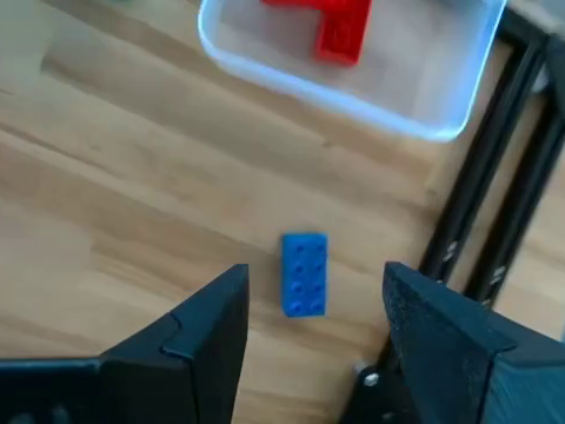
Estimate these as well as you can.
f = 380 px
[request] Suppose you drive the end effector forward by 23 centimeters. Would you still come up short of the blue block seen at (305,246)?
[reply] no
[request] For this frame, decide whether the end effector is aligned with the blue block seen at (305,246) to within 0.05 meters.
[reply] no
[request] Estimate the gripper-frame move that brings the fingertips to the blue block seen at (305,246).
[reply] right: 0.5 centimeters, down: 7.5 centimeters, forward: 17.6 centimeters
